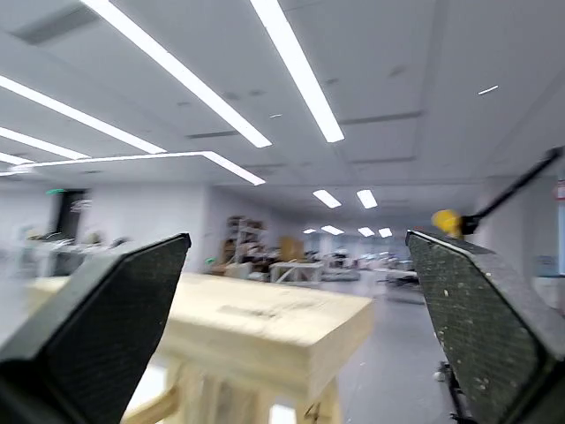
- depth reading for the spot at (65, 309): 0.053 meters
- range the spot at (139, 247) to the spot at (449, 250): 0.084 meters
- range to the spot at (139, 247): 0.071 meters
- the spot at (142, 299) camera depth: 0.072 meters
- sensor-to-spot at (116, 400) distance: 0.063 meters
